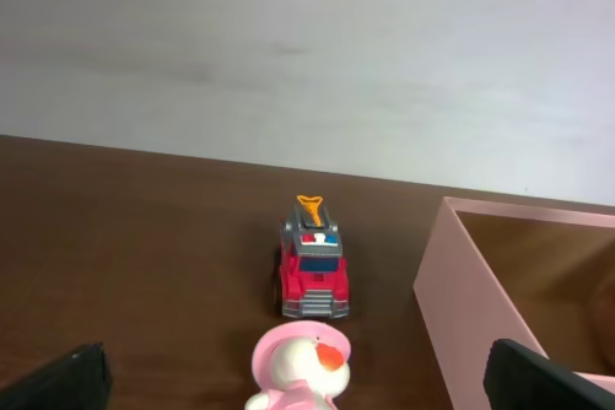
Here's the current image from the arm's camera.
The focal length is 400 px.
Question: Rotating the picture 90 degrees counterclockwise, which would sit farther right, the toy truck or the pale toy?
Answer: The pale toy.

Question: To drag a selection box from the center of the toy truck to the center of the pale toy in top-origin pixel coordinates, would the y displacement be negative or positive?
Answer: Positive.

